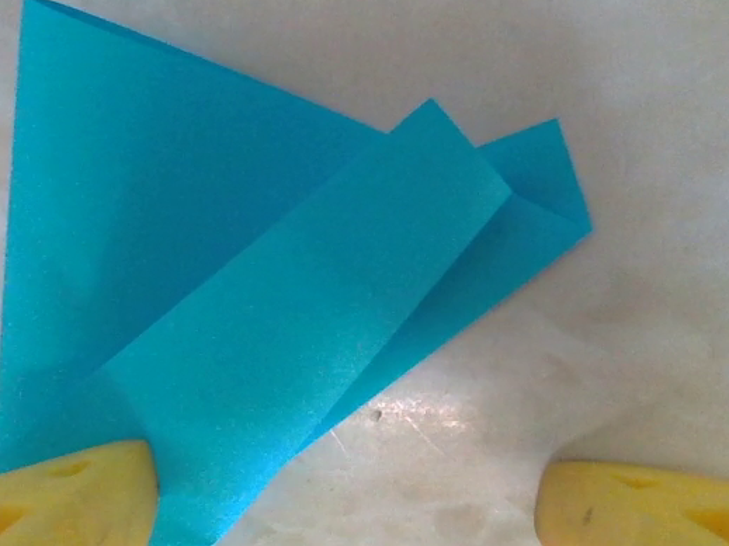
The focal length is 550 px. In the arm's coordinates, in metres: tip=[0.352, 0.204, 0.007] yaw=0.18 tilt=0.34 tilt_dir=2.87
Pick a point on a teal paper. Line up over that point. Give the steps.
Teal paper: at (235, 260)
Spot straight below the gripper: (381, 461)
Error right in the image ≈ -0.019 m
Error up in the image ≈ 0.038 m
Image right, in the arm's axes = (cos(yaw), sin(yaw)) = (cos(0.18), sin(0.18)) = (0.984, 0.179)
Image up, in the arm's axes = (-sin(yaw), cos(yaw)) = (-0.179, 0.984)
Move = error right · image right + error up · image up = -0.019 · (0.984, 0.179) + 0.038 · (-0.179, 0.984) = (-0.025, 0.034) m
New position = tip + move = (0.352, 0.204) + (-0.025, 0.034) = (0.327, 0.238) m
Length of the move = √((-0.025)² + 0.034²) = 0.042 m
Lined up already (within 0.02 m)? 0.042 ≥ 0.02, so no
